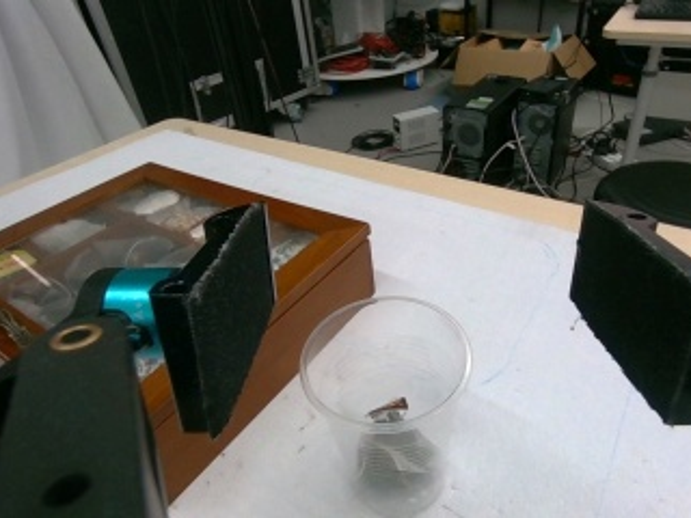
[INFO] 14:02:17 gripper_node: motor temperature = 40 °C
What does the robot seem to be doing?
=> The gripper seems to be lining up its open jaws to grasp something on the table.
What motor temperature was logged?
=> 40 °C
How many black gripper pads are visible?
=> Two pads
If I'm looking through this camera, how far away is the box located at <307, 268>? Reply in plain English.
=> It's 11.6 inches away.
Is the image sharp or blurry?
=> Blurry
